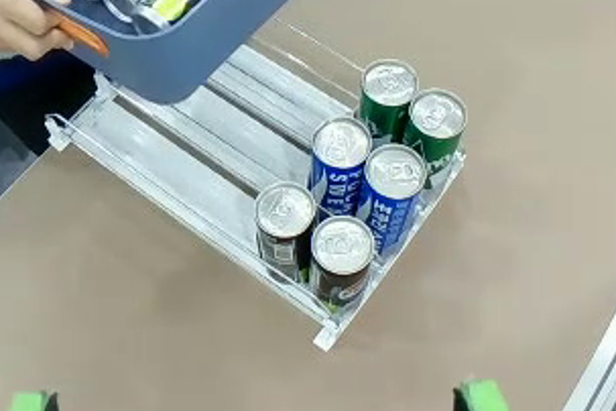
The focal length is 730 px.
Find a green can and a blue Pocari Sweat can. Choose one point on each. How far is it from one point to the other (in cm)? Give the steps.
Green can: pixel (389, 84), depth ≈ 64.6 cm
Blue Pocari Sweat can: pixel (340, 151), depth ≈ 61.5 cm
Offset across the image ≈ 7.8 cm
Depth offset = 64.6 − 61.5 = 3.1 cm
Total distance = √(offset across the image² + depth offset²) = √(7.8² + 3.1²) = 8.4 cm
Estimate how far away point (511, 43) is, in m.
0.835
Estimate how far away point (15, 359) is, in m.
0.681
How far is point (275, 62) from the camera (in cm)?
83.3
